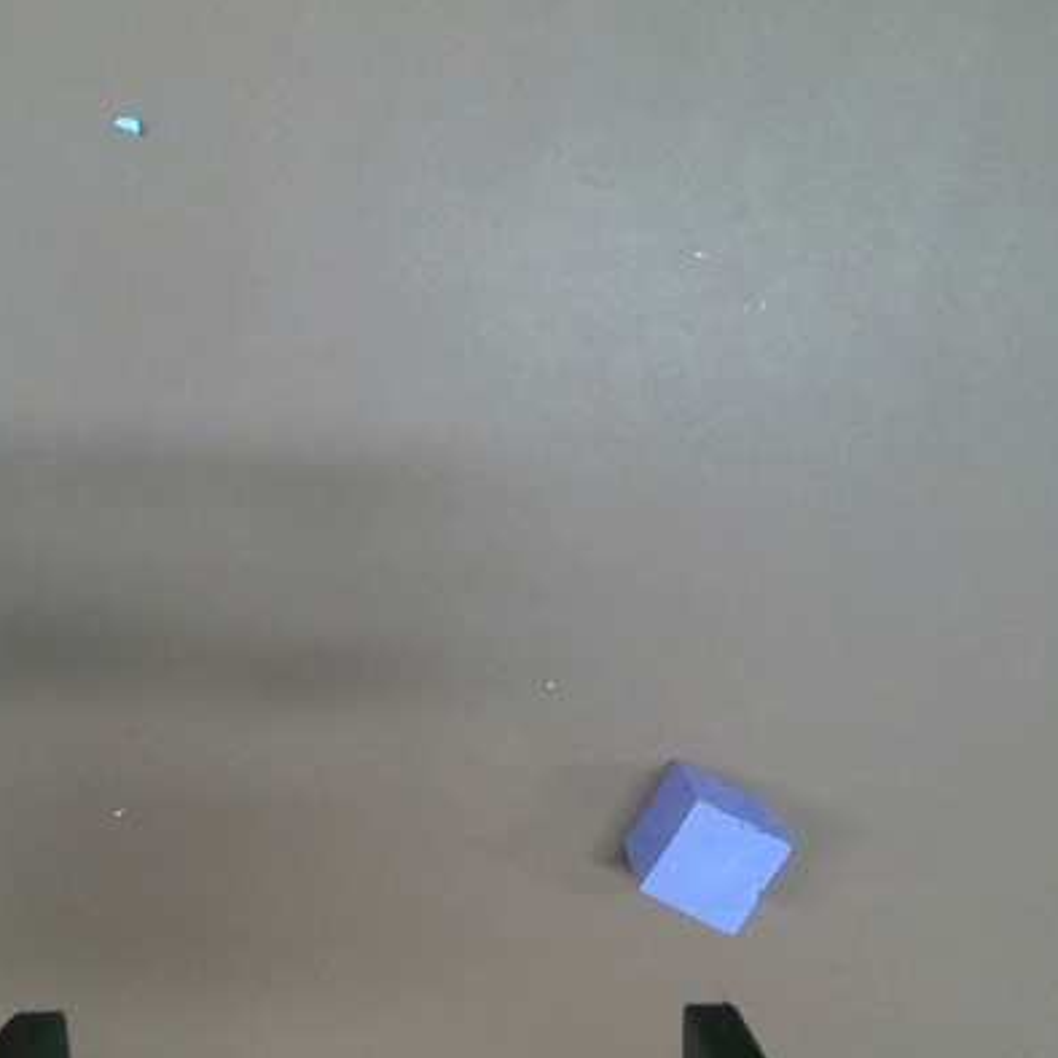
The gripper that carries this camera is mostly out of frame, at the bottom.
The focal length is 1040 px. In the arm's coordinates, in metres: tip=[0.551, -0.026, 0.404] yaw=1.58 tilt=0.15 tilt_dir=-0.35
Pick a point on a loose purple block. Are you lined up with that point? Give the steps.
Loose purple block: pixel (707, 849)
Spot straight below the gripper: (459, 562)
Offset right in the picture ~ 0.128 m
Offset up in the picture ~ -0.141 m
Picture right, in the arm's axes = (cos(yaw), sin(yaw)) = (cos(1.58), sin(1.58)) = (-0.009, 1.000)
Picture up, in the arm's axes = (-sin(yaw), cos(yaw)) = (-1.000, -0.009)
Move = offset right * picture right + offset up * picture up = 0.128 * (-0.009, 1.000) + (-0.141) * (-1.000, -0.009) = (0.140, 0.129) m
New position = tip + move = (0.551, -0.026) + (0.140, 0.129) = (0.691, 0.103) m
Length of the move = sqrt(0.140**2 + 0.129**2) = 0.190 m
Lined up (within 0.02 m)? 0.190 >= 0.02, so no
